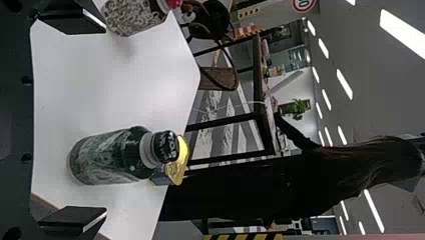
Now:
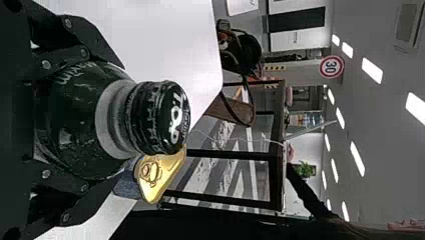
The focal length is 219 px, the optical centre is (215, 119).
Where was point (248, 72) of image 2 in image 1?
[221, 37]
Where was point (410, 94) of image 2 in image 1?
[383, 11]
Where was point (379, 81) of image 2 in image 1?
[353, 3]
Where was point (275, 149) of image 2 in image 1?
[258, 108]
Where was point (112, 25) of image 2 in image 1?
[122, 91]
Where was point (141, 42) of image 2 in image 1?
[139, 89]
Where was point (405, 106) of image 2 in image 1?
[379, 23]
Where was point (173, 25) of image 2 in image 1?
[152, 59]
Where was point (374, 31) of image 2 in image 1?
out of view
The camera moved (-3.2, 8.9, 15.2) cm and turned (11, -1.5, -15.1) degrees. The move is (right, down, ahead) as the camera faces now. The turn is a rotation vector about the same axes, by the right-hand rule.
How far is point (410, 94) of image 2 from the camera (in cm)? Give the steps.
Match in image 1: (383, 11)
Lens distortion: small
With the camera's turn undone = (383, 11) rotated by (-11, 1.5, 15.1) degrees = (399, 102)
Parallax in x = 399 − 410 = -11 px
Pixels from centre = 399 − 215 = 184 px
Depth = (focal length × move right − pixels from centre × move ahead) / parallax = (219 × (-3.2) − 184 × 15.2) / (-11) = (-700.8 − 2796.8) / (-11) = -3497.6 / (-11) = 318.0 cm
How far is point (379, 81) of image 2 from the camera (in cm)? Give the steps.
Match in image 1: (353, 3)
Lens distortion: small
With the camera's turn undone = (353, 3) rotated by (-11, 1.5, 15.1) degrees = (371, 88)
Parallax in x = 371 − 379 = -8 px, too small to triangulate
Depth by eye ≈ 403.4 cm
